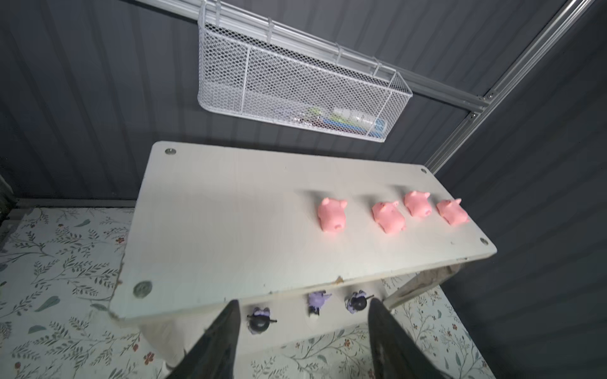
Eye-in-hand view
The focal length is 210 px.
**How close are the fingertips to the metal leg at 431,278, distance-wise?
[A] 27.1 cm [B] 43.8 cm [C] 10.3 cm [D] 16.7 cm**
B

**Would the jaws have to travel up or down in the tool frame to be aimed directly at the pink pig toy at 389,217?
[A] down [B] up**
A

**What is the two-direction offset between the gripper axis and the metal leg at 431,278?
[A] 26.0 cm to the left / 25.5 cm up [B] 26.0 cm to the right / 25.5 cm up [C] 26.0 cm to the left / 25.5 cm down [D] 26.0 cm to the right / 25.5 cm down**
D

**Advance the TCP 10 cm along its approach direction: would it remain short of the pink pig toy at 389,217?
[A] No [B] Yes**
B

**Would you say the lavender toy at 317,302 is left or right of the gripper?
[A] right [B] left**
A

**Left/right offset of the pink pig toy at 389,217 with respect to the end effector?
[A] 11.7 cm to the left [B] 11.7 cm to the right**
B

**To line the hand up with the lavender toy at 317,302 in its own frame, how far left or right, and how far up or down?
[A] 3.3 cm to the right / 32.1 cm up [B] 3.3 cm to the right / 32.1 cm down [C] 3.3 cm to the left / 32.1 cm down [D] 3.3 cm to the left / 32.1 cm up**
B

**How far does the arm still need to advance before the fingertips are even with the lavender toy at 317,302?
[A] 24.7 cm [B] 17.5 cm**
A

